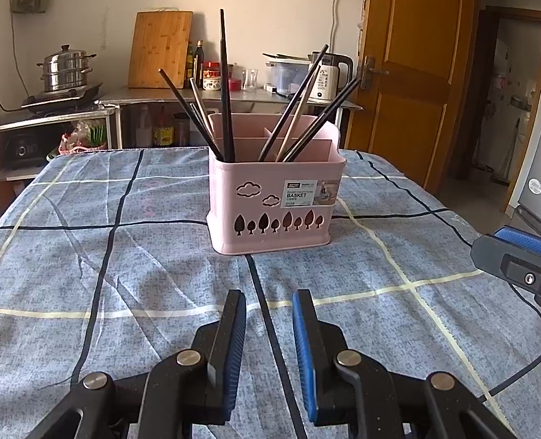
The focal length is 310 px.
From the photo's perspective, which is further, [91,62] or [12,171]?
[91,62]

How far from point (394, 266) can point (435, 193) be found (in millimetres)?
1865

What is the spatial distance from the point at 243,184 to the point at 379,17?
1.46m

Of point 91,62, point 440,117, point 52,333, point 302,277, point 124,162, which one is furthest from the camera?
point 440,117

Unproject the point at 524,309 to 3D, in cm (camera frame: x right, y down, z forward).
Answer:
(32.0, 11.4, 27.9)

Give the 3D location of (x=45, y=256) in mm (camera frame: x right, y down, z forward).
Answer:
(-266, 43, 292)

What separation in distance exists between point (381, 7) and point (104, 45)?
1.47m

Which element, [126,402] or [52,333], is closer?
[126,402]

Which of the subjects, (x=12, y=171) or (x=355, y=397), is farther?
(x=12, y=171)

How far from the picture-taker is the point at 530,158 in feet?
6.53

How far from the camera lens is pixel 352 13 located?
1.52m

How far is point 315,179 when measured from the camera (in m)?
0.33

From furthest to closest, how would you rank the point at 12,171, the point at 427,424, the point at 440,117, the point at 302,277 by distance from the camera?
1. the point at 440,117
2. the point at 12,171
3. the point at 302,277
4. the point at 427,424

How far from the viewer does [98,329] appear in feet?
0.75

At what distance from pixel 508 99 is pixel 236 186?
4.03 m

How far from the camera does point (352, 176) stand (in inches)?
22.74

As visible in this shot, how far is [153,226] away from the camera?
1.221 feet

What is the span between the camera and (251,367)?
0.729 feet

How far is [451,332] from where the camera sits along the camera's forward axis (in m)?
0.26

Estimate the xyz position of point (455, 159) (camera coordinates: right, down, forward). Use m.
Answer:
(1.953, -0.634, 2.803)

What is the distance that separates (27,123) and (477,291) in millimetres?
1545

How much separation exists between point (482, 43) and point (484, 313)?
332.4cm

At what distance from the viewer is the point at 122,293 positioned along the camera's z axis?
268 millimetres
